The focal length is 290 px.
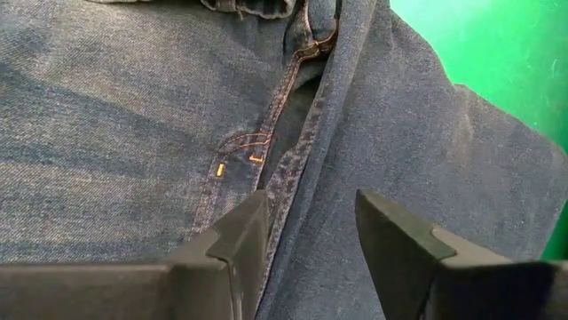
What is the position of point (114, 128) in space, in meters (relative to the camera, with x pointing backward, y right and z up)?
(-0.142, -0.084, 0.016)

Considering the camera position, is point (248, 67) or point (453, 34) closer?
point (248, 67)

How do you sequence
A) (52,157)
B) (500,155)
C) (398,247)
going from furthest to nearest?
1. (500,155)
2. (52,157)
3. (398,247)

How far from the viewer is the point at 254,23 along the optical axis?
6.68 inches

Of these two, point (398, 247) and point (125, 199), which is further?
point (125, 199)

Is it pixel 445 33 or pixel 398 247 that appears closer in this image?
pixel 398 247

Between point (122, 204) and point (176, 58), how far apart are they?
8.2cm

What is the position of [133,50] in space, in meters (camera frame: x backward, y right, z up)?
(-0.148, -0.078, 0.057)

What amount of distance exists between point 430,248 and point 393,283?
0.02m

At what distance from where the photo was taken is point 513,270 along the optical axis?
0.04 metres

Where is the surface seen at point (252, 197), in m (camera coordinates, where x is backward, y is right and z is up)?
(-0.098, -0.010, -0.012)

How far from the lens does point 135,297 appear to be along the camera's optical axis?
0.115 feet

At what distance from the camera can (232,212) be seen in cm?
8.4

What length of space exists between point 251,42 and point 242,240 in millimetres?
135

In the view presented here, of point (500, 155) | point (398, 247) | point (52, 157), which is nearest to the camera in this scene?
point (398, 247)

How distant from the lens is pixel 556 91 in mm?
308

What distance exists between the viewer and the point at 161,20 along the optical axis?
6.04 inches

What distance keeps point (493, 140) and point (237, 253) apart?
25.8cm

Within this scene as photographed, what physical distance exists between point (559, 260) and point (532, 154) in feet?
0.48

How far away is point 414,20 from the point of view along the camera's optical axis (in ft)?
0.82

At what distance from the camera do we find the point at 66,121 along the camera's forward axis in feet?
0.44

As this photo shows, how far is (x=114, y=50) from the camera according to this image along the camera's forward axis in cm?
14.5

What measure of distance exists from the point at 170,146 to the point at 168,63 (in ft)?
0.15
